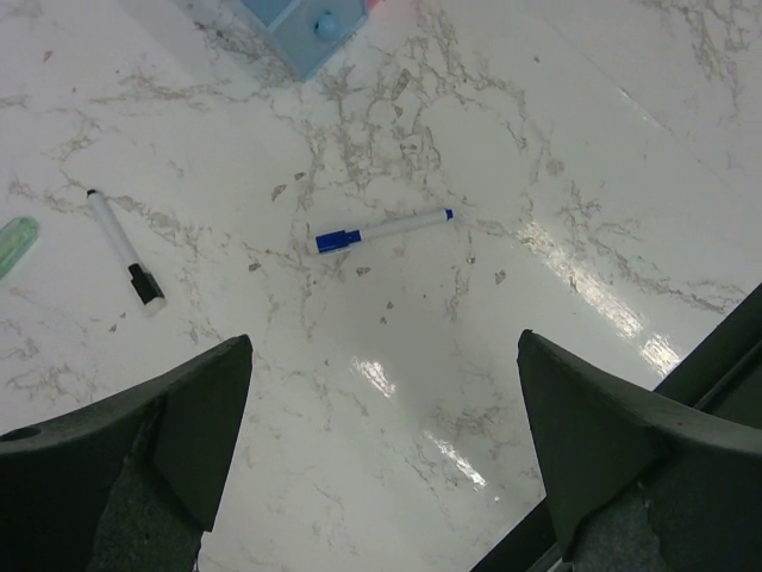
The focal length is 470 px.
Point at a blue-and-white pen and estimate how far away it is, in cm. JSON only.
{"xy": [337, 241], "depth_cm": 35.1}
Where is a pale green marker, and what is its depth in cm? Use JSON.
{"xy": [19, 232], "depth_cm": 36.8}
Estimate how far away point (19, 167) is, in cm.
38.0
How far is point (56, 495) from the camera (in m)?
0.062
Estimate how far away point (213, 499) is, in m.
0.118
